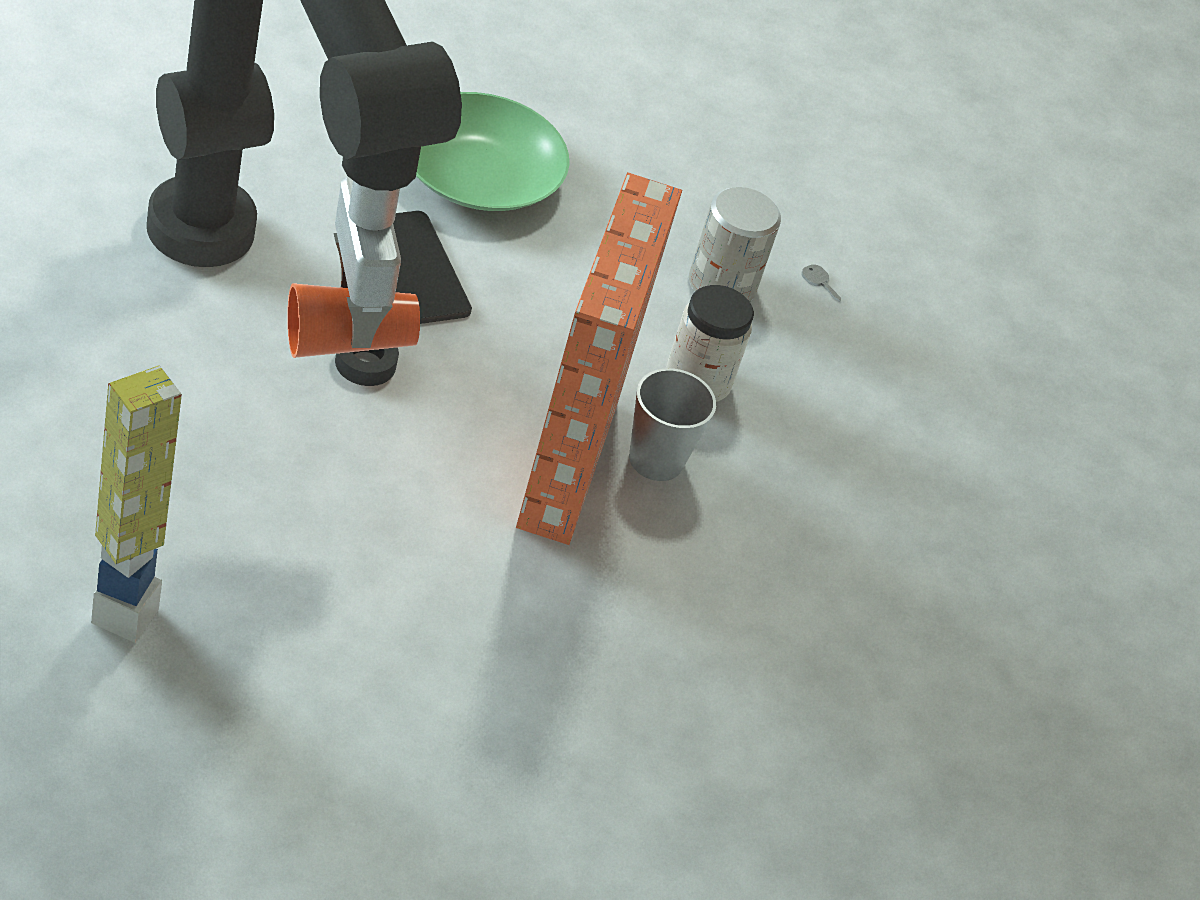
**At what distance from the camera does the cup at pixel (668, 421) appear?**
The depth is 8 feet.

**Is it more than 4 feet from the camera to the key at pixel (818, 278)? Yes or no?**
Yes

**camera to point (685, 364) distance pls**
8 feet, roughly.

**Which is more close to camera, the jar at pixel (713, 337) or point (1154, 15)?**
That's the jar at pixel (713, 337).

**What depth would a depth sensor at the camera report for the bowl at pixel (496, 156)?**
Roughly 9 feet from the viewpoint.

